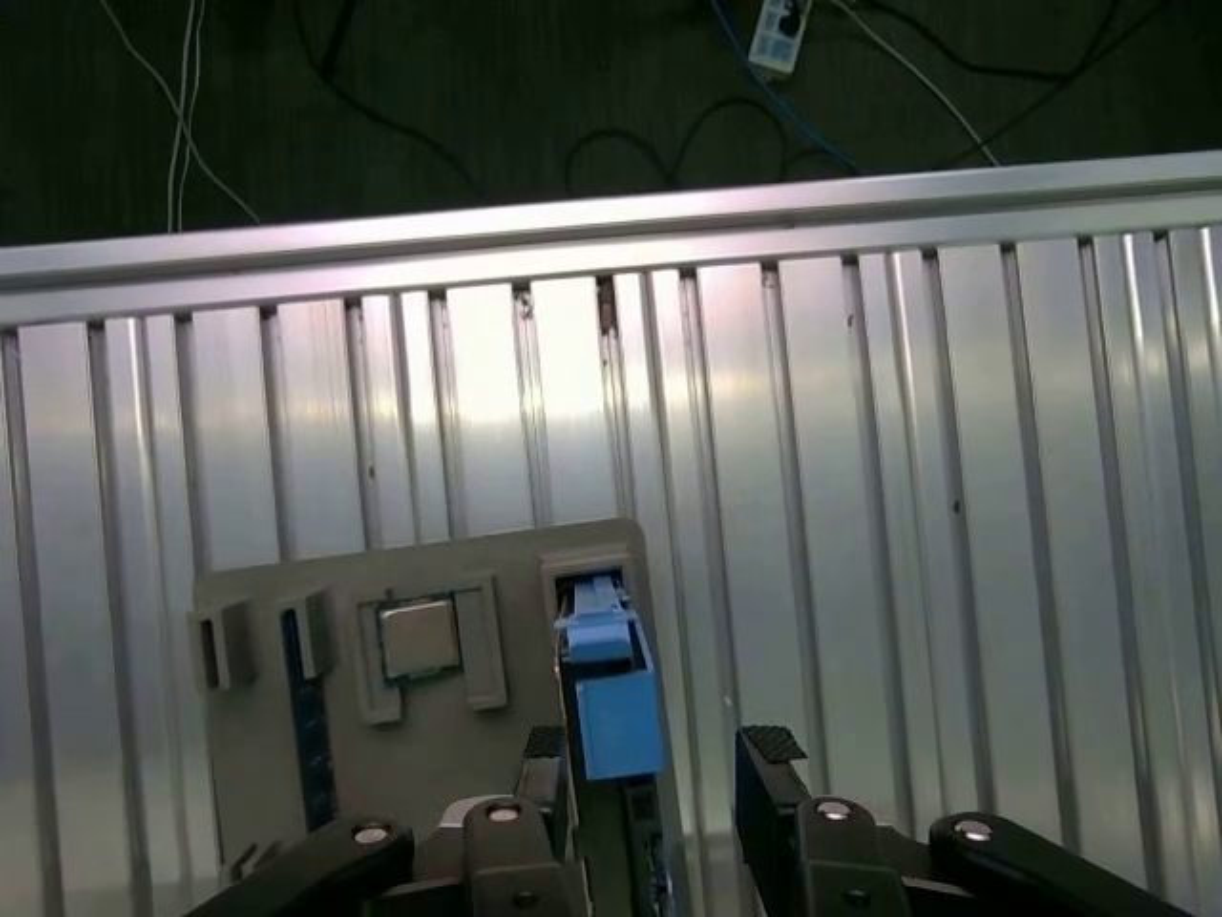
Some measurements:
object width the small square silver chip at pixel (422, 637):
3.1 centimeters
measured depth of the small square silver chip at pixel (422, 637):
33.8 centimeters
